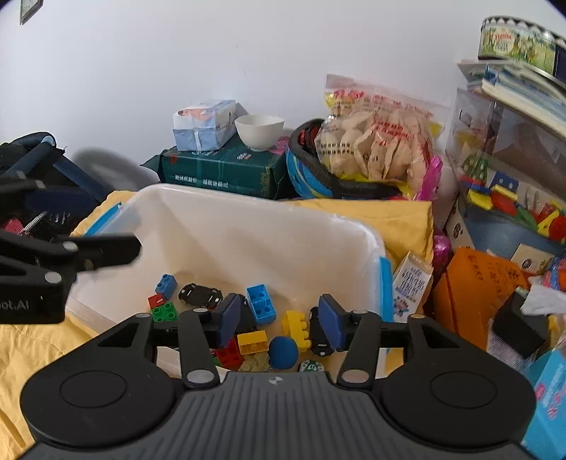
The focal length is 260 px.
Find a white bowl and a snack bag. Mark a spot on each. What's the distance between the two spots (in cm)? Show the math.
White bowl: at (259, 130), depth ≈ 47.6 cm
Snack bag: at (378, 141), depth ≈ 38.8 cm
Gap in the image plane ≈ 20.7 cm
Depth gap = 47.6 - 38.8 = 8.8 cm
Total distance = sqrt(gap in the image plane^2 + depth gap^2) = sqrt(20.7^2 + 8.8^2) = 22.5 cm
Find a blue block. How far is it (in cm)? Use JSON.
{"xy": [260, 304], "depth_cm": 30.8}
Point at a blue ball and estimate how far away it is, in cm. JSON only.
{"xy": [283, 352], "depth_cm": 25.7}
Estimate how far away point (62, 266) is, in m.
0.074
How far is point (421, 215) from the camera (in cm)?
32.9
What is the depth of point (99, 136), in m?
0.763
